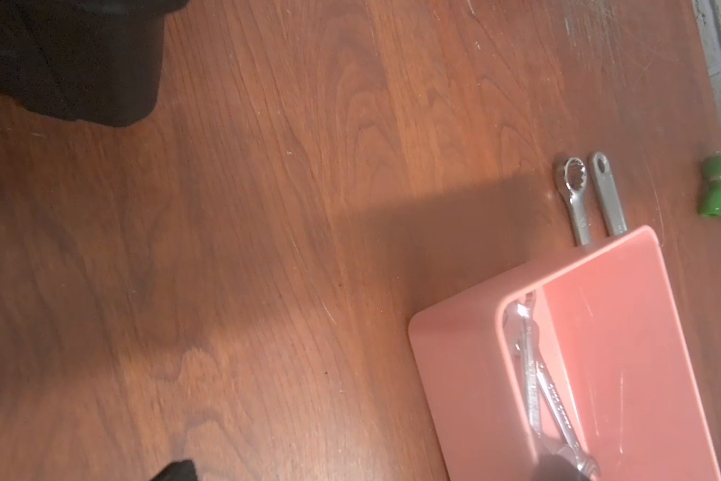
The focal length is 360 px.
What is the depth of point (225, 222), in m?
0.18
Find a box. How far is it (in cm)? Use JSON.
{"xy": [462, 380], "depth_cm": 19.0}
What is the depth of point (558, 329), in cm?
29.4
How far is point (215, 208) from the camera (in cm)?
18.4
